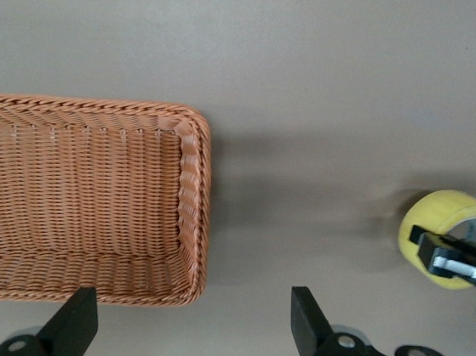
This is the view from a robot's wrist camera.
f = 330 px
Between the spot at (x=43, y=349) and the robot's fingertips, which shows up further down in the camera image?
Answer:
The spot at (x=43, y=349)
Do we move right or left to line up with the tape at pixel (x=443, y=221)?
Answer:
Right
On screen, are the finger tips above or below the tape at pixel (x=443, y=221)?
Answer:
Below
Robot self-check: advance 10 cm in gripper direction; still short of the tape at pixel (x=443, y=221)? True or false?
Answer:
True
